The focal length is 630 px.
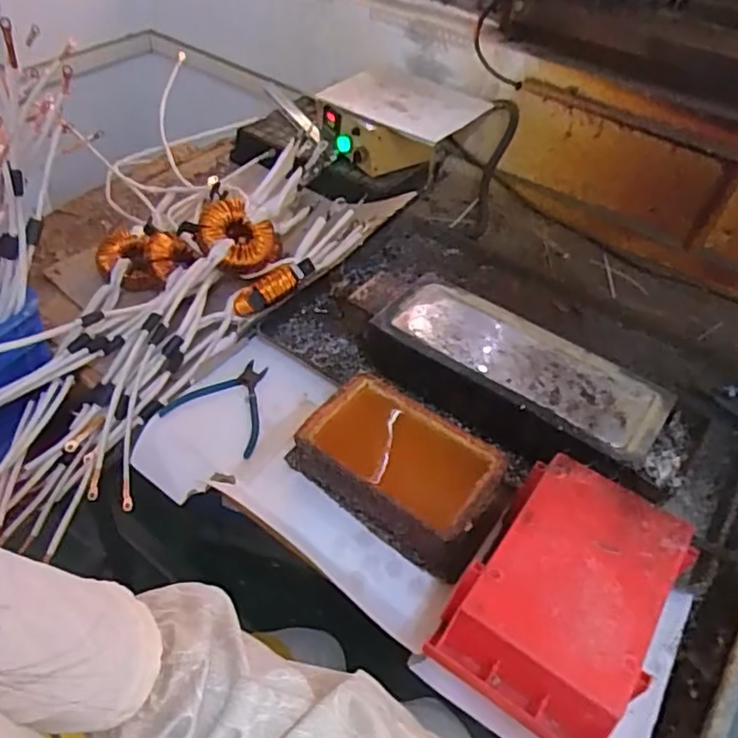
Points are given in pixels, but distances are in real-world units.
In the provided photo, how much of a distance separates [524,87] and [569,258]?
0.303m

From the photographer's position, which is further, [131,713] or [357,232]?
[357,232]

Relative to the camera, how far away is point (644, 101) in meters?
1.027

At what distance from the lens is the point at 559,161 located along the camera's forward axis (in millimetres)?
1164

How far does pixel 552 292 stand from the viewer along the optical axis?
0.973 metres

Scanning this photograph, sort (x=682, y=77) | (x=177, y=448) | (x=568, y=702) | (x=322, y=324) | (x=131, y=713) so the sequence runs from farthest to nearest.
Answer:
(x=682, y=77), (x=322, y=324), (x=177, y=448), (x=568, y=702), (x=131, y=713)

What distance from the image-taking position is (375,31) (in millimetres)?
1206

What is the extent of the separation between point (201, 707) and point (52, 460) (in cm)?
50.8

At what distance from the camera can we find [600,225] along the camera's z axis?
1139 millimetres

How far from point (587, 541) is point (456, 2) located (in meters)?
1.023

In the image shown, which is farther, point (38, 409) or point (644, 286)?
point (644, 286)

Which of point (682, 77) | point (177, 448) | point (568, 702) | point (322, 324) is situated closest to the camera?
point (568, 702)

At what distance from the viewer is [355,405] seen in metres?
0.734

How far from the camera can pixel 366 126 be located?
1.077 m

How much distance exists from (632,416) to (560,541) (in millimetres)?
224

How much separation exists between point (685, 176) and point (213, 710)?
1032 mm

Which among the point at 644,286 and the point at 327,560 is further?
the point at 644,286

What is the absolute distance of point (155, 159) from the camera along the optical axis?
1190mm

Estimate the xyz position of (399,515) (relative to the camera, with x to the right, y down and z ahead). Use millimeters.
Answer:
(29, 148, 638)

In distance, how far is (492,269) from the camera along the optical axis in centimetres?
102.3

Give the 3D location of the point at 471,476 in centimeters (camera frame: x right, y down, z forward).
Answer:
(11.0, 11.7, 69.7)

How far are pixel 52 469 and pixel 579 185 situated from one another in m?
0.974

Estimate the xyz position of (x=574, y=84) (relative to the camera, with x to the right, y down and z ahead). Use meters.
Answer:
(0.333, -0.466, 1.071)
